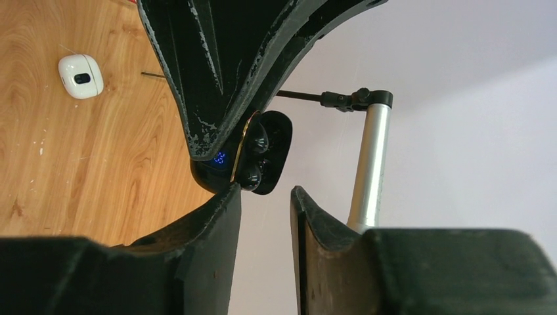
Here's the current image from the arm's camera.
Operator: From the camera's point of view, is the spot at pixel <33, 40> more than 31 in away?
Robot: nope
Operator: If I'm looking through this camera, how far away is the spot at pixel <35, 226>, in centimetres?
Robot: 36.1
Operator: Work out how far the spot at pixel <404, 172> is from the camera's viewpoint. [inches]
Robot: 25.0
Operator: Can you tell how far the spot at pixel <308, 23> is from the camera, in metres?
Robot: 0.138
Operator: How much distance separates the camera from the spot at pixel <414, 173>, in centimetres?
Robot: 62.8
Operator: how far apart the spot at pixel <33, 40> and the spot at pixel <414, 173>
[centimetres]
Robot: 68.6
